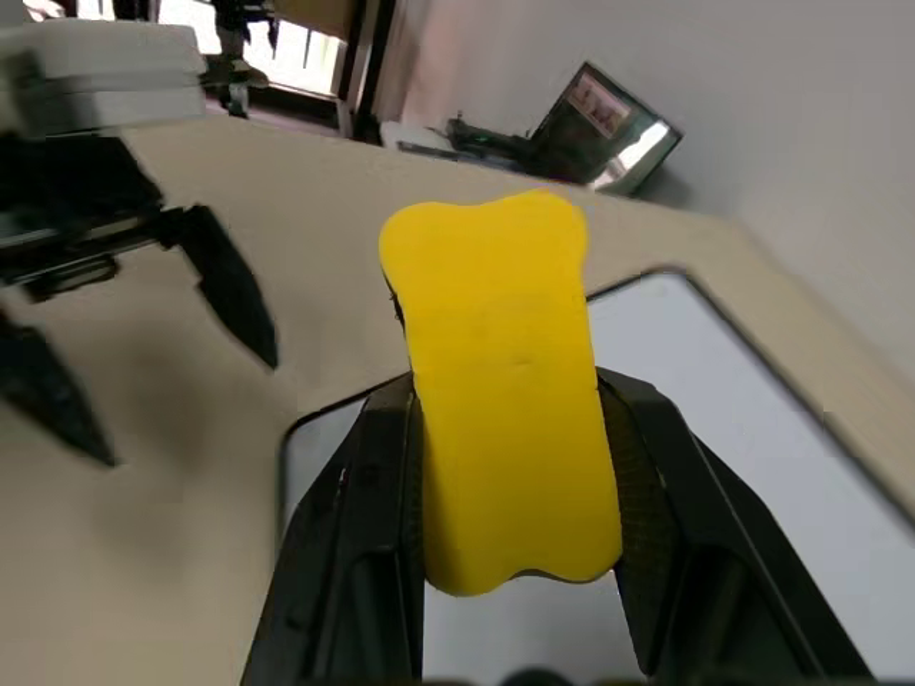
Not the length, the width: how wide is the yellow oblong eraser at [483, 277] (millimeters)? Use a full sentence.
In reality, the yellow oblong eraser at [483, 277] is 26 mm wide.
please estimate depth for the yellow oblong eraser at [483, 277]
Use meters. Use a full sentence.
From the lens, the yellow oblong eraser at [483, 277] is about 0.089 m away.
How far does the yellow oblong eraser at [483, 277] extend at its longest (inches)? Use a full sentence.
Tip to tip, the yellow oblong eraser at [483, 277] measures about 2.2 in.
